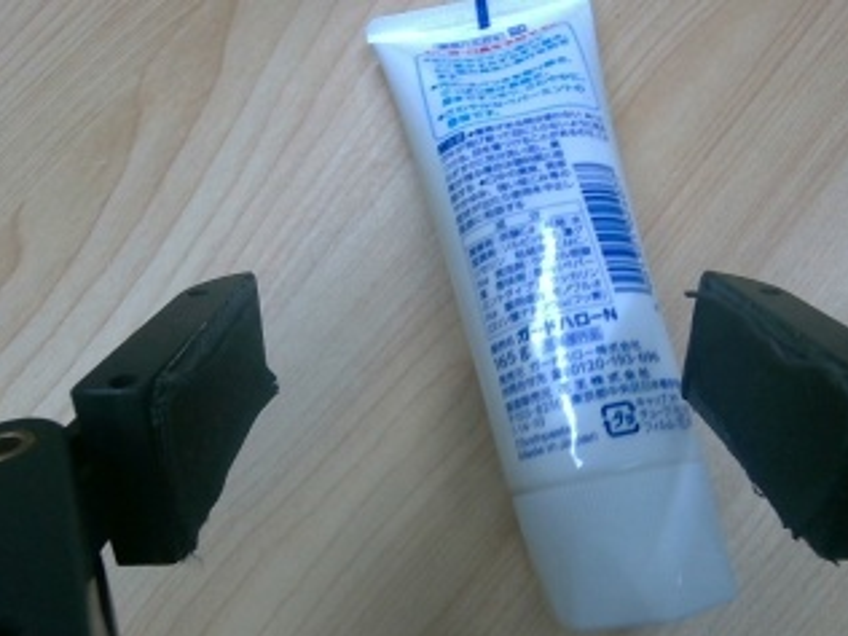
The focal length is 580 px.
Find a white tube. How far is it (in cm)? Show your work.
Pixel: (554, 309)
Edge pixels: (467, 333), (652, 287)
Span in the image = sqrt((652 - 467)^2 + (333 - 287)^2) = 191 px
Physical span: about 3.9 cm
Depth = focal length * physical span / span in the image = 580 * 3.9 / 191 = 11.8 cm
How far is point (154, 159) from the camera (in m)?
0.17
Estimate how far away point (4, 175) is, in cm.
17.4
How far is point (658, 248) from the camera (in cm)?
14.9
